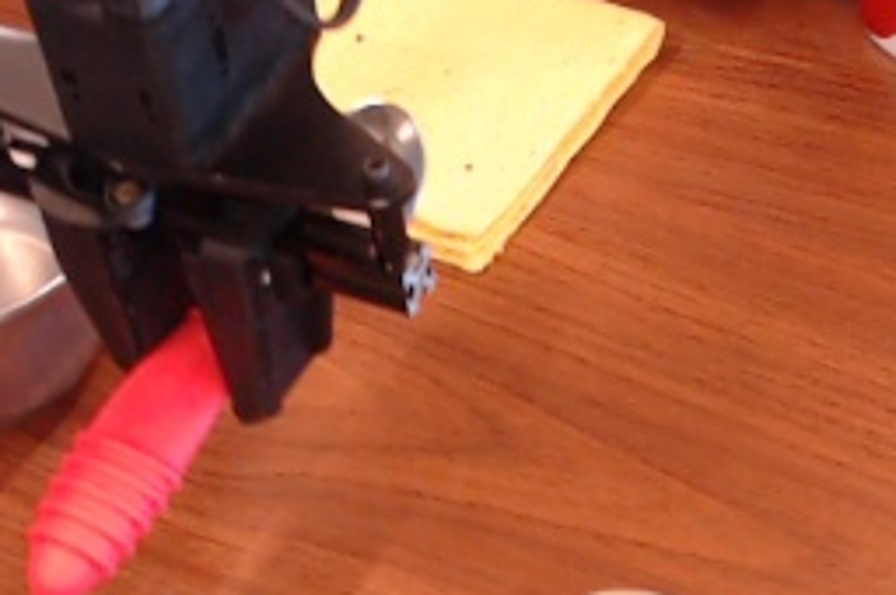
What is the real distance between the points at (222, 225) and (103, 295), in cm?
4.0
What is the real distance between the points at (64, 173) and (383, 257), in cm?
6.6
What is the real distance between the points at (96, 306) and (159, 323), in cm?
1.5
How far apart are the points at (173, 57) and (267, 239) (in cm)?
3.8
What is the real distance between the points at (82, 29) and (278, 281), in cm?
5.8
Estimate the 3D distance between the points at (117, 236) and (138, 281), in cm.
1.3
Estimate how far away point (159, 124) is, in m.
0.37
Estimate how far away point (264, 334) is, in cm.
39.4
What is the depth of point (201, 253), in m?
0.39
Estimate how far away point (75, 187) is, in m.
0.40
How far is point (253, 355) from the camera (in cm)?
40.1
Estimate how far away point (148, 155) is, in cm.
37.6
